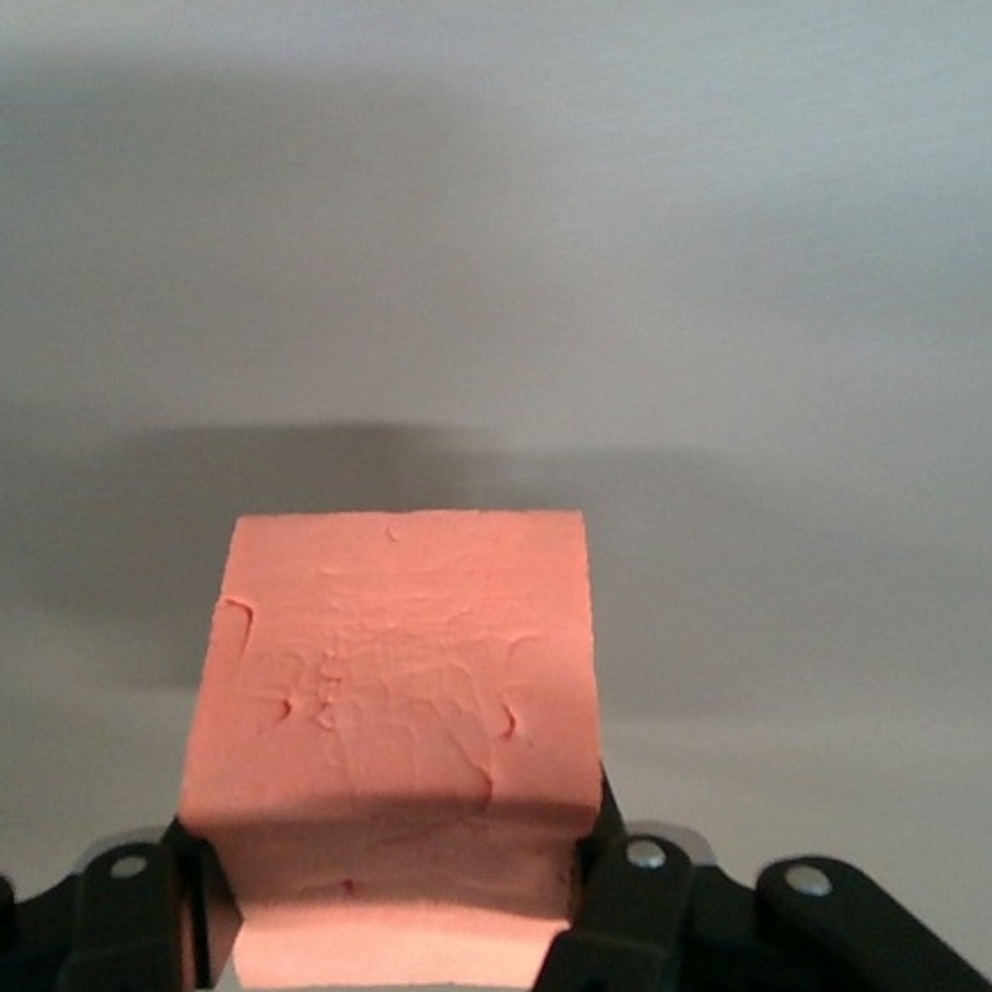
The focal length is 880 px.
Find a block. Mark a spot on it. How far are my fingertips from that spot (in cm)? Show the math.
Where the fingertips would meet: pixel (409, 774), depth ≈ 16.4 cm
Block: pixel (394, 779), depth ≈ 12.9 cm
Forward = object depth - fingertip depth = 12.9 - 16.4 = -3.5 cm
Right of the fingertips ≈ 0.0 cm
Down from the fingertips ≈ -1.2 cm
Straight-line distance = √(forward² + right² + down²) = √((-3.5)² + 0.0² + (-1.2)²) = 3.7 cm
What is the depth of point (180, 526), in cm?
23.2
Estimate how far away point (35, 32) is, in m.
0.19
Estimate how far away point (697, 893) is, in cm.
11.1
